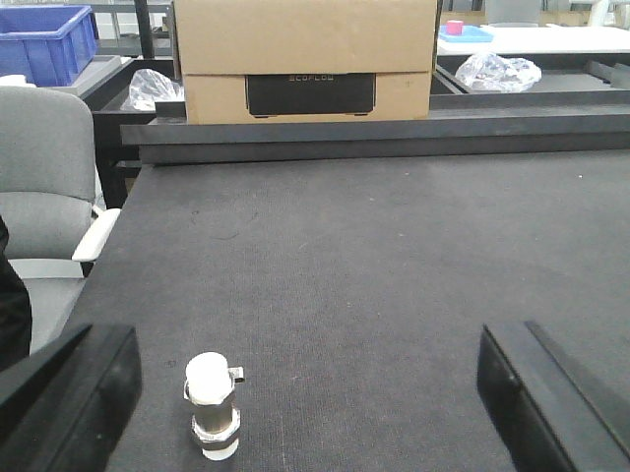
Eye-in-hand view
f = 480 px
> Identify whichever of the spot at pixel <307, 37> and the spot at pixel <46, 450> lies farther from the camera. Reply in plain English.
The spot at pixel <307, 37> is further.
> the depth at the spot at pixel <24, 147> (mm)? Reply in plain English.
Looks like 1069 mm.
> the depth at the spot at pixel <366, 183> (mm)? Reply in plain English.
I'd say 849 mm.
> Need the closer of the spot at pixel <206, 151> and the spot at pixel <335, 247> to the camera. Reply in plain English.
Should be the spot at pixel <335, 247>.
> how far away is the spot at pixel <294, 108> from the camera in this shot
Report lengths in mm. Reply in plain English.
About 894 mm.
